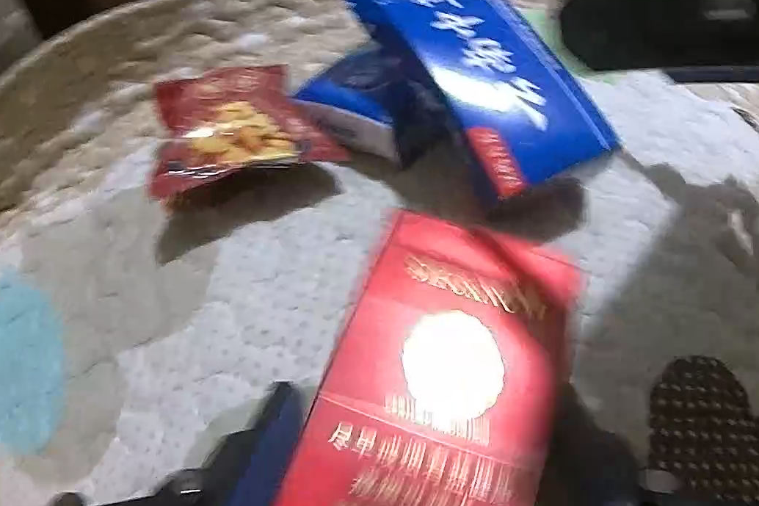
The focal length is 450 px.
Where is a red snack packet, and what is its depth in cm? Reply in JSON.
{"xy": [420, 452], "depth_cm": 9.5}
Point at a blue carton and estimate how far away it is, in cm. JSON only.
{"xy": [527, 121], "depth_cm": 12.8}
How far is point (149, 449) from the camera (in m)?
0.11
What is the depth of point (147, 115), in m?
0.19
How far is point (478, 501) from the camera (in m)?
0.09
